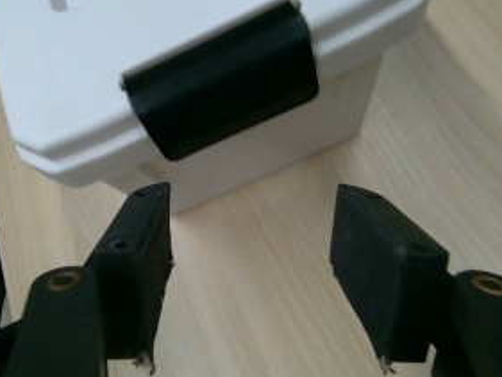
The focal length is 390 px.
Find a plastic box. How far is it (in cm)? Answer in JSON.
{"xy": [92, 27], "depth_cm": 15.6}
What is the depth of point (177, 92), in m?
0.141
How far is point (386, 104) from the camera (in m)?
0.268
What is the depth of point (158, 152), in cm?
16.4
